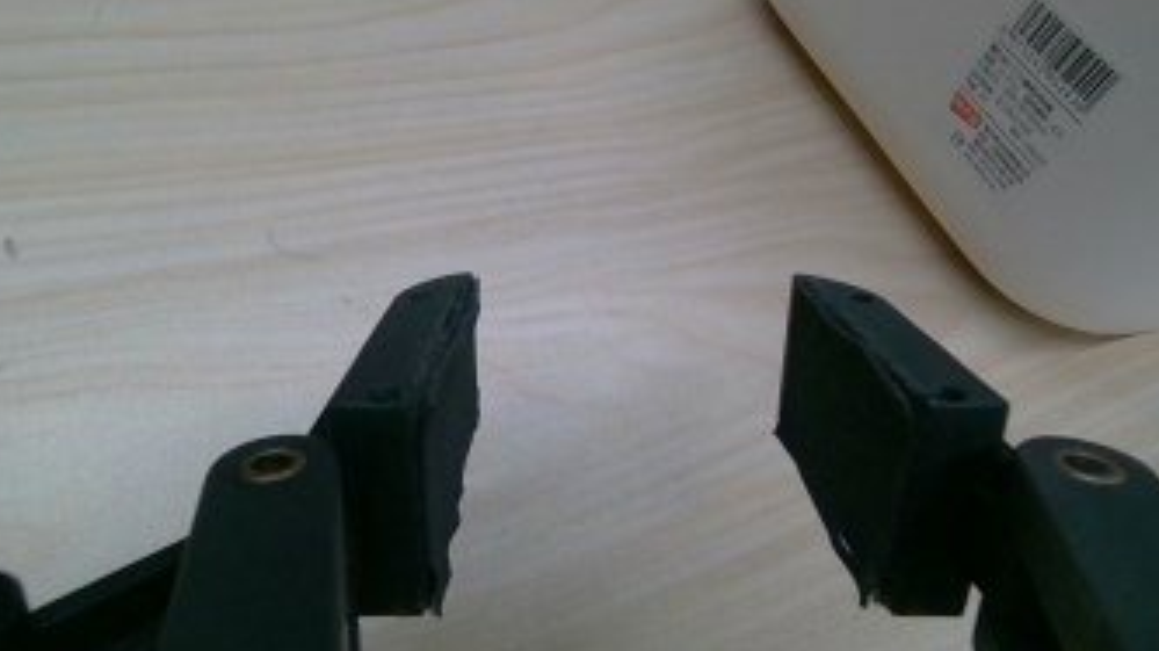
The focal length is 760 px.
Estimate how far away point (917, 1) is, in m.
0.18
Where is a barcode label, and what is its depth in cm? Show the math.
Position in the image: (1066, 57)
Edge pixels: (1023, 15), (1101, 94)
Apparent size = √((1101 − 1023)² + (94 − 15)²) = 111 px
Actual size ≈ 2.2 cm
Depth = focal length × actual size / apparent size = 760 × 2.2 / 111 = 15.1 cm
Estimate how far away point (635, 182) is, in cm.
19.3
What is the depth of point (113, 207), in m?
0.16
